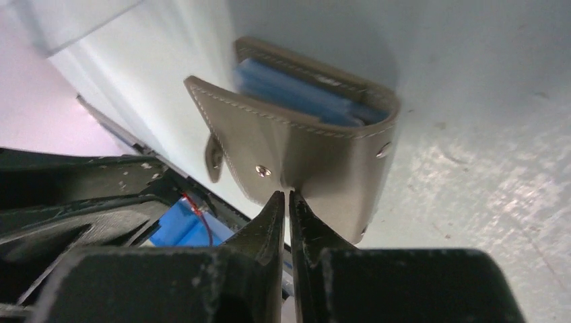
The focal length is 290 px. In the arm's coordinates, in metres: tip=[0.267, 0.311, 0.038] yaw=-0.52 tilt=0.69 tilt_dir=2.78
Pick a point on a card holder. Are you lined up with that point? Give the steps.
Card holder: pixel (286, 151)
Where the gripper would land if lowered straight down: (314, 166)
Offset right in the image ≈ 0.002 m
Offset up in the image ≈ 0.044 m
Image right, in the arm's axes = (cos(yaw), sin(yaw)) = (cos(-0.52), sin(-0.52)) = (0.868, -0.497)
Image up, in the arm's axes = (-sin(yaw), cos(yaw)) = (0.497, 0.868)
Move = offset right × image right + offset up × image up = 0.002 × (0.868, -0.497) + 0.044 × (0.497, 0.868) = (0.024, 0.037) m
Target = tip + move = (0.267, 0.311) + (0.024, 0.037) = (0.291, 0.348) m
Distance to move = √(0.024² + 0.037²) = 0.044 m
Lined up (within 0.02 m)? 0.044 ≥ 0.02, so no
